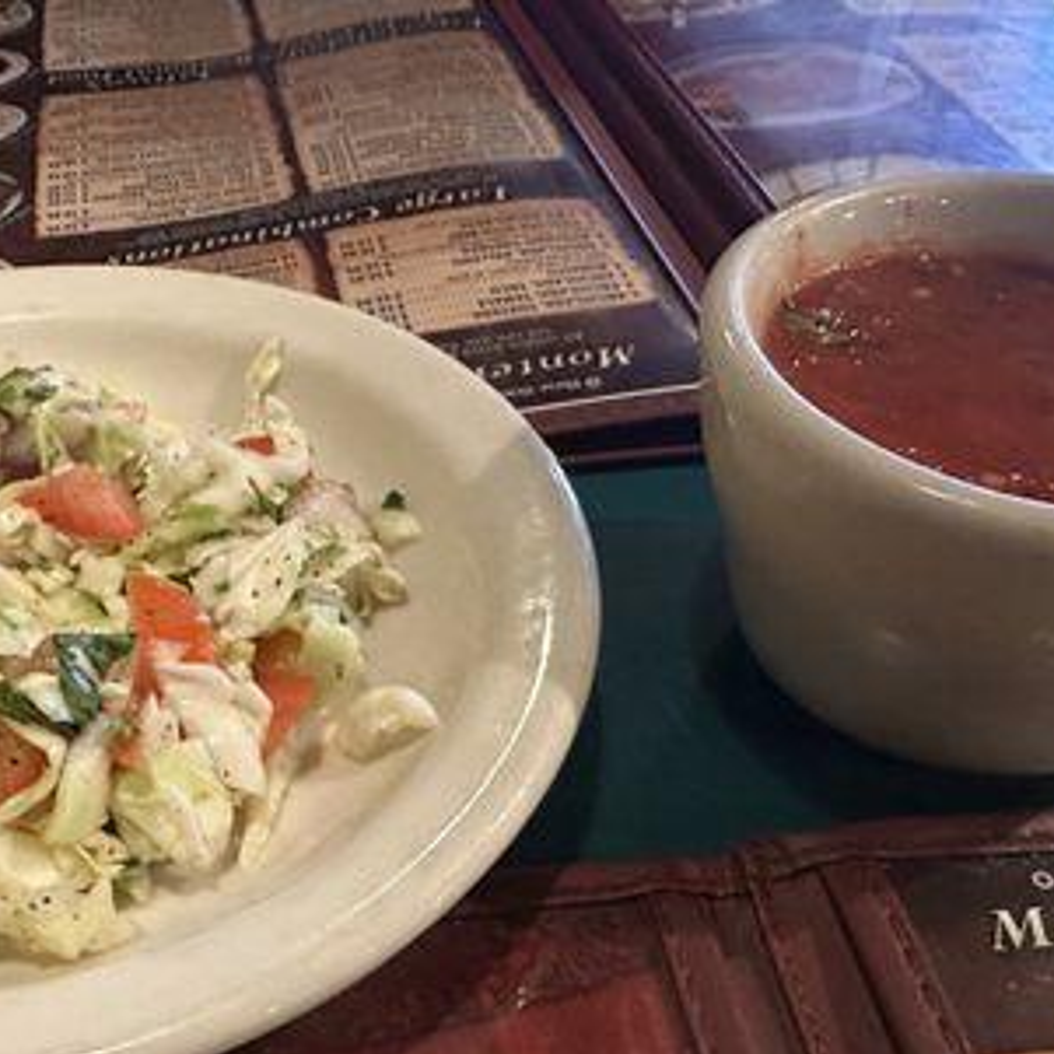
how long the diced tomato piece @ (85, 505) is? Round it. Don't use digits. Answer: two centimetres
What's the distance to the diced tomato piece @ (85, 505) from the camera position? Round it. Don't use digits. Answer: thirty-three centimetres
